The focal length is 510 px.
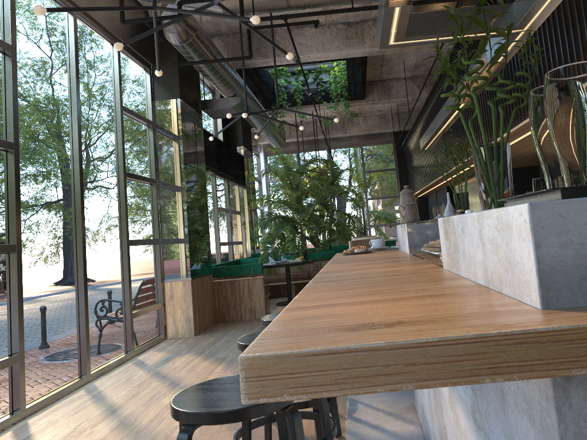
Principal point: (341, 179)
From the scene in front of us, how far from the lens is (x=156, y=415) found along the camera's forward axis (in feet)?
12.1

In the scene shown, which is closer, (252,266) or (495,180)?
(495,180)

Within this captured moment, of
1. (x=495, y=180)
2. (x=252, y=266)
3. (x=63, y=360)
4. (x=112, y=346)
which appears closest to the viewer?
(x=495, y=180)

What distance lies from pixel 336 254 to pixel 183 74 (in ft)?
16.8

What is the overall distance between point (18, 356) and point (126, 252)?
6.78 feet

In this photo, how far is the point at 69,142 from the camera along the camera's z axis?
502 cm

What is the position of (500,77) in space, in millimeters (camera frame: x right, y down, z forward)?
(812, -524, 2608)

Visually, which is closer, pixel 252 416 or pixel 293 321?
pixel 293 321

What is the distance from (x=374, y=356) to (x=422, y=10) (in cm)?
498

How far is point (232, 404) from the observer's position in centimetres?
155

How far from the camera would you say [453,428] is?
5.34 ft

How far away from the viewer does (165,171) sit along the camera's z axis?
7.05m

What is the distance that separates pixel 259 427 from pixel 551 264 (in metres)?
3.04

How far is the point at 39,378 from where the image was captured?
4.22m

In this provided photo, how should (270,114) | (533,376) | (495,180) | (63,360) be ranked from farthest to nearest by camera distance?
(270,114) > (63,360) > (495,180) > (533,376)

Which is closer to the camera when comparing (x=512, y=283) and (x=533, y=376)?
(x=533, y=376)

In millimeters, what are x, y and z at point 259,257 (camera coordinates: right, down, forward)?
(-1713, 1636, 10637)

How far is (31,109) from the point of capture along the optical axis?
4.46 m

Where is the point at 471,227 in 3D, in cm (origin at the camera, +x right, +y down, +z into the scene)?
(28, 10, 109)

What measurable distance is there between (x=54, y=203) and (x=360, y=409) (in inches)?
134

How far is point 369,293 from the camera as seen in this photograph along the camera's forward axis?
109cm

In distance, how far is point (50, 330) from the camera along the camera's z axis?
4.43m

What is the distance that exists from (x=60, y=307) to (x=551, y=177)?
4.86m
